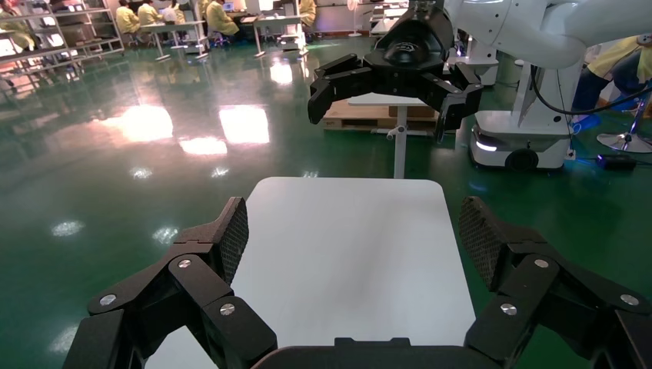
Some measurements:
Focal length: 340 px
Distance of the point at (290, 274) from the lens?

Close to 28 inches.

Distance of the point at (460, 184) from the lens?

Close to 80 inches.

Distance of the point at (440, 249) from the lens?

Close to 30 inches.

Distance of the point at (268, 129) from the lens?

Close to 120 inches.

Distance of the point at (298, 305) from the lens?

Close to 25 inches.

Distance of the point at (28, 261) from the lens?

Close to 67 inches.

